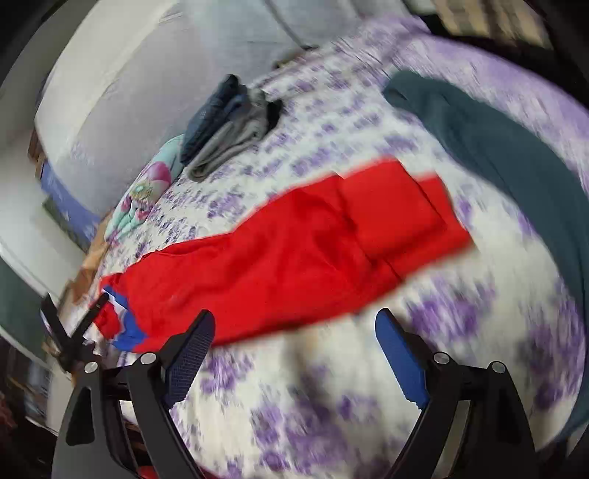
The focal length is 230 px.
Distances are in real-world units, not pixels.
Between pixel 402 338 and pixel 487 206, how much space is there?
0.386 feet

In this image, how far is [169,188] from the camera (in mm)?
685

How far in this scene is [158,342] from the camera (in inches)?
7.46

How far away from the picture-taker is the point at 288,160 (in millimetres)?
320

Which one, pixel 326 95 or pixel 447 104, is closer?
pixel 447 104

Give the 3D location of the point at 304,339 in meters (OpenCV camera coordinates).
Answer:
(0.005, 0.057, 0.140)

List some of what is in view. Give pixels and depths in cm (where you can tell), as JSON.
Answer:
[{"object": "dark teal garment", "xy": [496, 147]}, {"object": "pants", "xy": [294, 250], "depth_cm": 16.8}]

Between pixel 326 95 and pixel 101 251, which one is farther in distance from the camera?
pixel 101 251

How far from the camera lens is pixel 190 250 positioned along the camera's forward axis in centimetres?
26.8

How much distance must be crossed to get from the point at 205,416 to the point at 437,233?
0.214m

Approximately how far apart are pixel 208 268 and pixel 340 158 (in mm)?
190

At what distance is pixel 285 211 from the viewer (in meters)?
0.182

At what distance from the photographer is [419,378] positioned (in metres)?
0.061

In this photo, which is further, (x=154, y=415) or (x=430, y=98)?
(x=430, y=98)

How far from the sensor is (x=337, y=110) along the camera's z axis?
364 mm

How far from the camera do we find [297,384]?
0.400 ft

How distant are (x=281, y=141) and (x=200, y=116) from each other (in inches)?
10.57

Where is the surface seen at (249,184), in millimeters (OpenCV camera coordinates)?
(-73, -104, 340)
